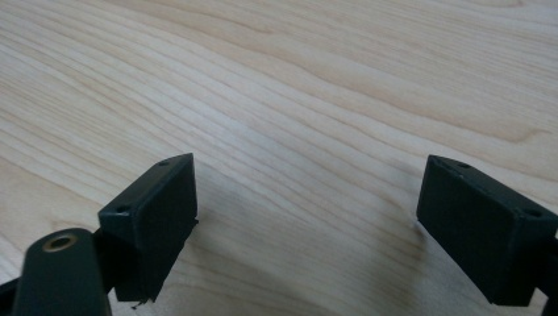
Measured in 3D, the distance from pixel (428, 26) to pixel (125, 112) is 16 centimeters.
Relative to the camera, pixel (125, 112) sits at a depth of 13 centimeters.
Of pixel (332, 154) and pixel (428, 26), the camera is closer to pixel (332, 154).
Pixel (241, 32) sits 16 centimeters from the camera.
Seen from the camera, pixel (454, 120) lies at a depth of 13 centimeters.
Pixel (241, 32) and pixel (473, 128) are 12 centimeters apart.
